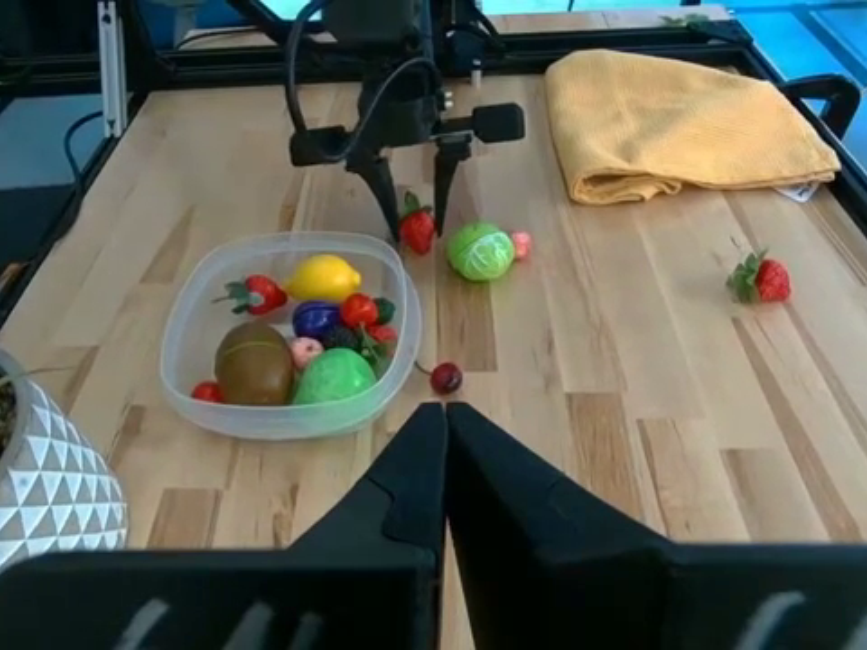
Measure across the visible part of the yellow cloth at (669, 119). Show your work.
Real size ≈ 22.5 cm
Edge pixels: (554, 131), (791, 108)
Apparent size = sqrt((791 - 554)^2 + (131 - 108)^2) = 238 px
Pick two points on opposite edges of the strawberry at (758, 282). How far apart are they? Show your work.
Real size ≈ 3.6 cm
Edge pixels: (757, 254), (759, 300)
Apparent size = sqrt((759 - 757)^2 + (300 - 254)^2) = 46 px
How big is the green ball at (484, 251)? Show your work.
Real size ≈ 5.0 cm
Edge pixels: (448, 251), (513, 251)
Apparent size = 513 - 448 = 65 px
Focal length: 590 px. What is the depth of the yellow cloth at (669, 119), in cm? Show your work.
Depth = focal length * real size / apparent size = 590 * 22.5 / 238 = 55.8 cm
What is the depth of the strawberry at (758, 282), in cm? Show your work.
Depth = focal length * real size / apparent size = 590 * 3.6 / 46 = 46.2 cm
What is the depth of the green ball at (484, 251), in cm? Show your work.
Depth = focal length * real size / apparent size = 590 * 5.0 / 65 = 45.4 cm
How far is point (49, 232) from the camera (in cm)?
54.0
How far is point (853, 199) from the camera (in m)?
0.504
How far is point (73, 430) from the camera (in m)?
0.312
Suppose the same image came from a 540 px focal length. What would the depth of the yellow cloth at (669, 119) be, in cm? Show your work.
Depth = focal length * real size / apparent size = 540 * 22.5 / 238 = 51.1 cm
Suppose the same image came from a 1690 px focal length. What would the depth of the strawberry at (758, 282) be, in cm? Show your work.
Depth = focal length * real size / apparent size = 1690 * 3.6 / 46 = 132.3 cm
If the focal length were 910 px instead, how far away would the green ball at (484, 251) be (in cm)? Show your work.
Depth = focal length * real size / apparent size = 910 * 5.0 / 65 = 70.0 cm
